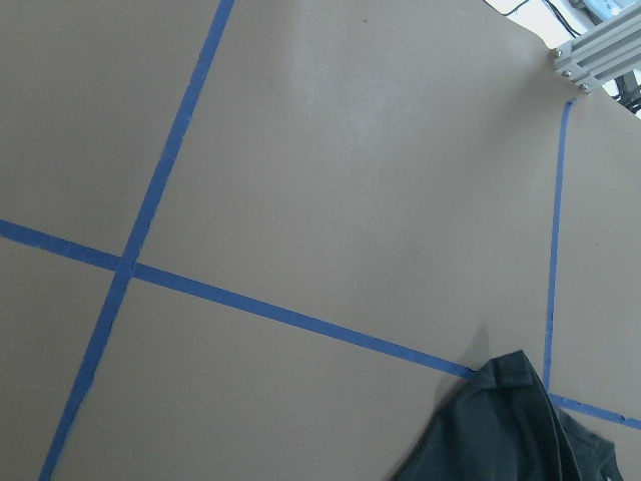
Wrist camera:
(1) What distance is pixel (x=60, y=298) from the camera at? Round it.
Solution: Maybe 28 centimeters.
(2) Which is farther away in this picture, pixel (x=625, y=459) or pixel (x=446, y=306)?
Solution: Pixel (x=625, y=459) is farther.
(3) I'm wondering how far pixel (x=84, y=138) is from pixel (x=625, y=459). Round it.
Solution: 59 centimeters
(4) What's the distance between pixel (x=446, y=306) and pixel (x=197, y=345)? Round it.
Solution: ~22 centimeters
